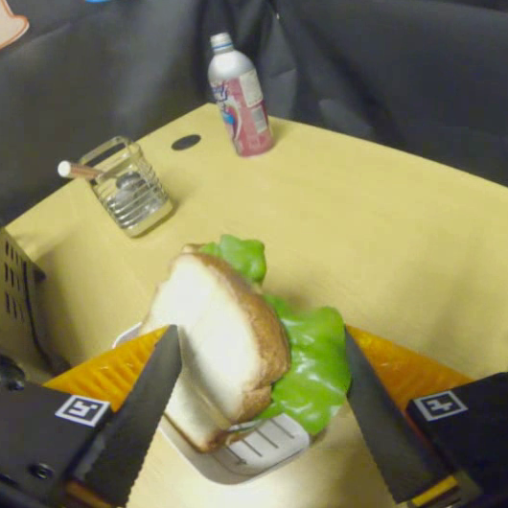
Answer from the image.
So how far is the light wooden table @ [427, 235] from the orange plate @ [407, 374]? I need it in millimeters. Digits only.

208

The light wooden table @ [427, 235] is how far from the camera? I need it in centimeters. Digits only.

26.4

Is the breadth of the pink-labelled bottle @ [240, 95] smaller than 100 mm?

Yes.

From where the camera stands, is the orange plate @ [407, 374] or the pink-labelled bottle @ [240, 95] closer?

orange plate

